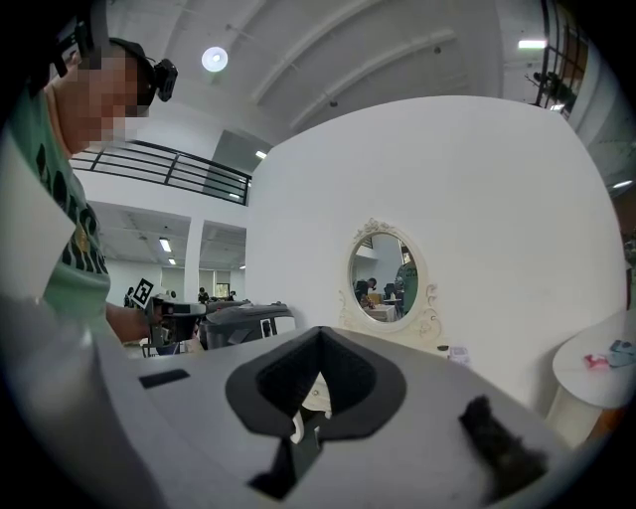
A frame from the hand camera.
Depth reading at point (390, 338)? In mm, please. Return JSON.

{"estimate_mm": 785}

depth from camera for point (226, 137)
In mm, please. Return JSON.

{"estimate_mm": 3105}

Looking at this photo, would you say point (391, 203) is nearer to the camera than point (245, 255)? Return JSON.

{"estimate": true}

From the camera's viewpoint, is point (257, 251) closer in than point (359, 188)? Return JSON.

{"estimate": false}

Estimate the camera's range to point (234, 335). In mm, please. Return JSON.

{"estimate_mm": 799}

In the actual world, point (245, 255) is how far from point (226, 137)? In mm, please. Return JSON.

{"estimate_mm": 3530}

